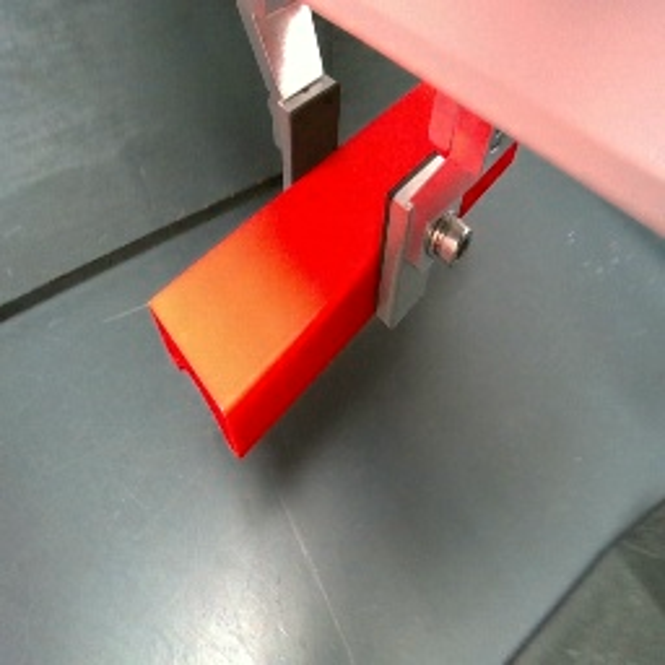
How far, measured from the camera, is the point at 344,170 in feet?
0.46

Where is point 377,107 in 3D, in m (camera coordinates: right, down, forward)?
(0.034, -0.109, 0.259)

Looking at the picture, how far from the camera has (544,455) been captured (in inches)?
6.94

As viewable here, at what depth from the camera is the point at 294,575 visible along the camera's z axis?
154mm

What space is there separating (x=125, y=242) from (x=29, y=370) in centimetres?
6.4

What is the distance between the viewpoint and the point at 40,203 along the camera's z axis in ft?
0.64

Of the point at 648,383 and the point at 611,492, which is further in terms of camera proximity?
the point at 648,383

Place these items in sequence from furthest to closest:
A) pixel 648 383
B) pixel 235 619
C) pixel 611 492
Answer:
1. pixel 648 383
2. pixel 611 492
3. pixel 235 619

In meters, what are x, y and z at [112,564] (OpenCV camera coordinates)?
(-0.081, 0.066, 0.154)

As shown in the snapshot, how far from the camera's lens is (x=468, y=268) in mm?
222

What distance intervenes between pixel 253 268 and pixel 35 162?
147mm

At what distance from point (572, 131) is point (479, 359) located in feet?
0.51

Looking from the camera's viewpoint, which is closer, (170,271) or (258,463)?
(258,463)

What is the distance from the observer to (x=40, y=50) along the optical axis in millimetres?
188

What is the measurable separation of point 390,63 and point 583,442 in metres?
0.20

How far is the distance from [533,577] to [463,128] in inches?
5.14

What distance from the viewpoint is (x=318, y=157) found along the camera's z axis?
0.14m

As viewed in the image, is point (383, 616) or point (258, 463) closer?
point (383, 616)

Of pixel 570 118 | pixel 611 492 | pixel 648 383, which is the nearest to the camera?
pixel 570 118

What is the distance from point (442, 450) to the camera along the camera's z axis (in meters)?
0.18

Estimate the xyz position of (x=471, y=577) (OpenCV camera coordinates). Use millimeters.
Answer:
(56, 70, 154)

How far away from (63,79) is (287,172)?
13.4cm

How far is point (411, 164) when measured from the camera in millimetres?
141
